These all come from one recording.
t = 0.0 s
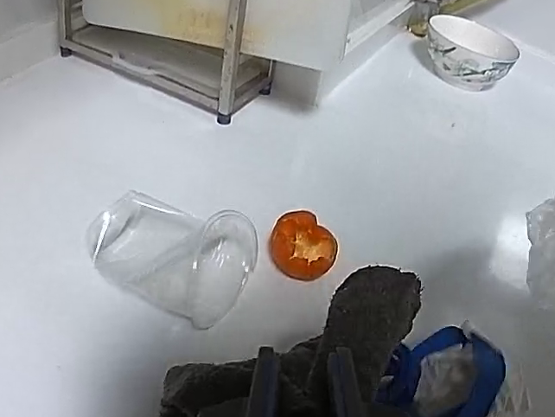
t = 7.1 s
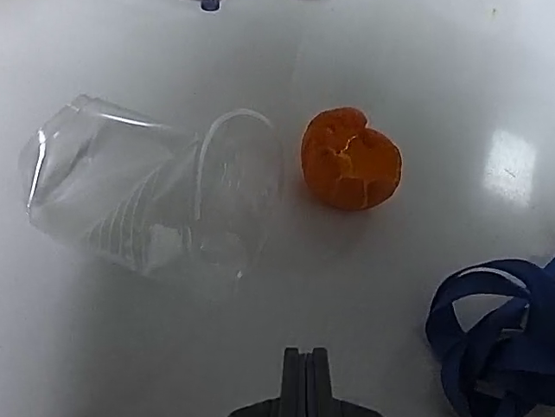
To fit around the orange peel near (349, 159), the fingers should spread 4.6 cm.
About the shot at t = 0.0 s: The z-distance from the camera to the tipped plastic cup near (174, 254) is 34.2 cm.
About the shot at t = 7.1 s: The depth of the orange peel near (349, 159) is 21.6 cm.
